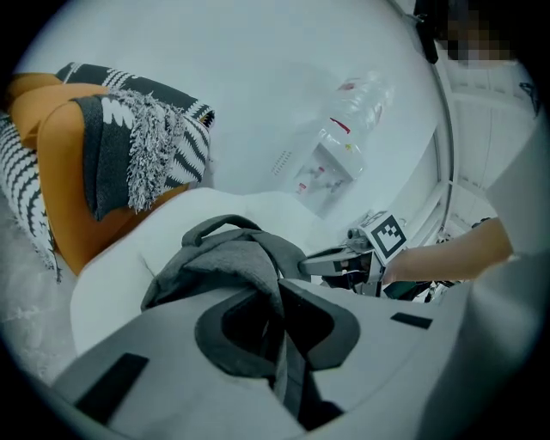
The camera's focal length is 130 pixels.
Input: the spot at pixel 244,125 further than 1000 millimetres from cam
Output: No
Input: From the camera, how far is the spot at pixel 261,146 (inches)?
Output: 27.1 inches
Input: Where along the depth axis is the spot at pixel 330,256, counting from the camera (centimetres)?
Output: 21.2 centimetres
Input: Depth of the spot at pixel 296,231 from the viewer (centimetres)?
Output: 42.7 centimetres
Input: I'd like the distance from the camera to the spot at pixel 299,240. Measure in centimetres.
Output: 43.3 centimetres
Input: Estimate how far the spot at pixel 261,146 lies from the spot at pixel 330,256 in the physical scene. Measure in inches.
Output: 27.2 inches
